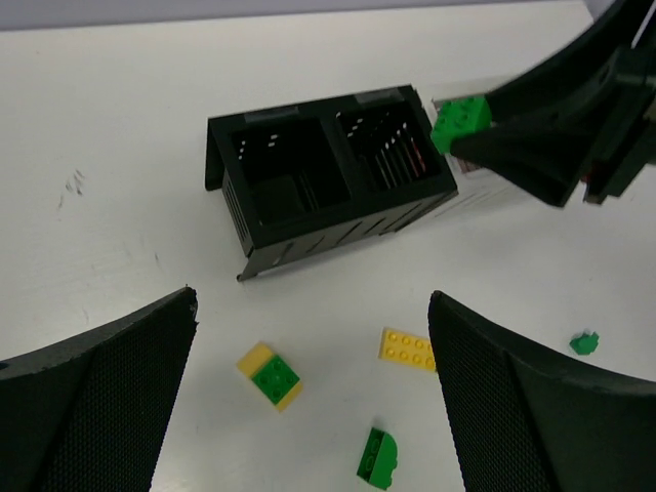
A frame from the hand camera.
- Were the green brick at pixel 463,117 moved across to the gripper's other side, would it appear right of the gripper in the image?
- No.
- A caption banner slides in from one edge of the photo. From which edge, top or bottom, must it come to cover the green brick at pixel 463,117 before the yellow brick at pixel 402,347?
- Top.
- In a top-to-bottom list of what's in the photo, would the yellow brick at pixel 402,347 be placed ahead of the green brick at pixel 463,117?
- No.
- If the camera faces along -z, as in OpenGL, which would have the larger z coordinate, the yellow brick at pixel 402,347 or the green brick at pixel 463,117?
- The green brick.
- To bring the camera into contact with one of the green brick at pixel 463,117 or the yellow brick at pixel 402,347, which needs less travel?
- The green brick.
